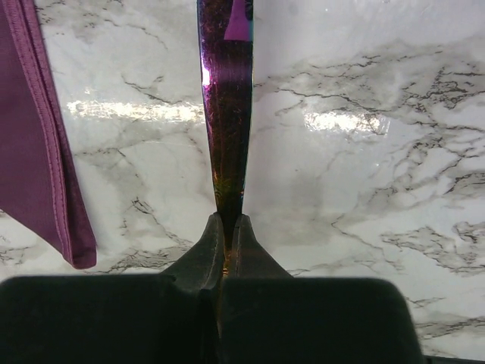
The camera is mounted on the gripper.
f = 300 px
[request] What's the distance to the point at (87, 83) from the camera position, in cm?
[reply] approximately 14.7 cm
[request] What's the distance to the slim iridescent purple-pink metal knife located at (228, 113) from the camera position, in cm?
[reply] approximately 11.4 cm
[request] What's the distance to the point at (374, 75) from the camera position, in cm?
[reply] approximately 13.6 cm
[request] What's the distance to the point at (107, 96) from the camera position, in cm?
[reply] approximately 14.9 cm
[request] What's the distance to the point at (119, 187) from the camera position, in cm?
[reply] approximately 17.6 cm
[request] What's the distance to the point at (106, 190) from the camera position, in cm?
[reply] approximately 17.8 cm
